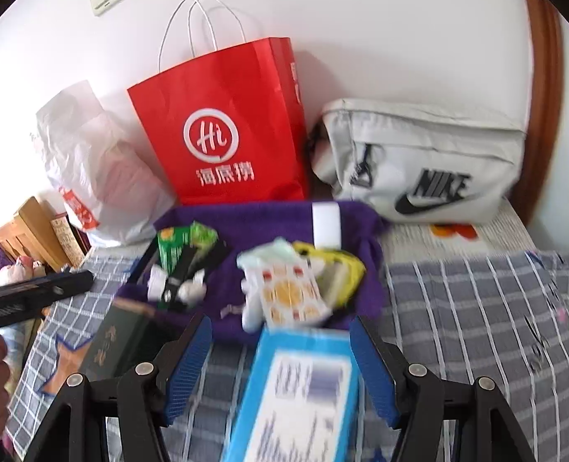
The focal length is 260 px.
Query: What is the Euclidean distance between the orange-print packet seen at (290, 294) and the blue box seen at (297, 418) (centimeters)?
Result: 11.2
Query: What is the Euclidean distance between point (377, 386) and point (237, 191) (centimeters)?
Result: 35.8
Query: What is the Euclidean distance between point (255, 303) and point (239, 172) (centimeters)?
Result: 21.6
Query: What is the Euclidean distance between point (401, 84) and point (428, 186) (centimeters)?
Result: 19.3
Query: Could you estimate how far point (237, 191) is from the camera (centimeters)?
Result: 39.5
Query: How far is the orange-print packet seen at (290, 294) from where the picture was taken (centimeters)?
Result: 22.9
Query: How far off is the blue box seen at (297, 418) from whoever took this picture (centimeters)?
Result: 14.9
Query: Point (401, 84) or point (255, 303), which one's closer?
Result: point (255, 303)
